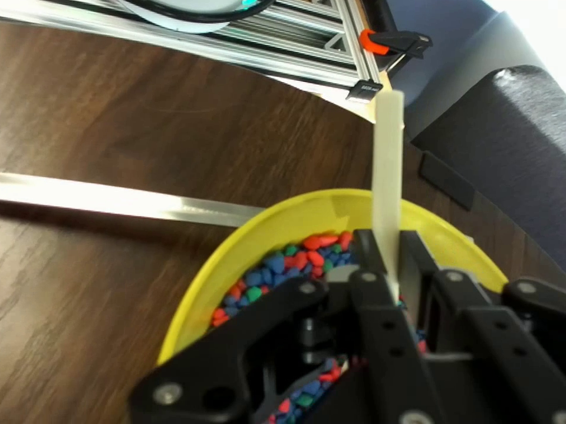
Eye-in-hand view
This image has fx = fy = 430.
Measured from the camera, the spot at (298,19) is 52.4 cm away.
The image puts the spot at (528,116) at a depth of 111.6 cm.
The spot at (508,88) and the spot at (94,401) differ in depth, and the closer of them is the spot at (94,401).
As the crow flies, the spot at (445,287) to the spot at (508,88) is 122.7 cm.
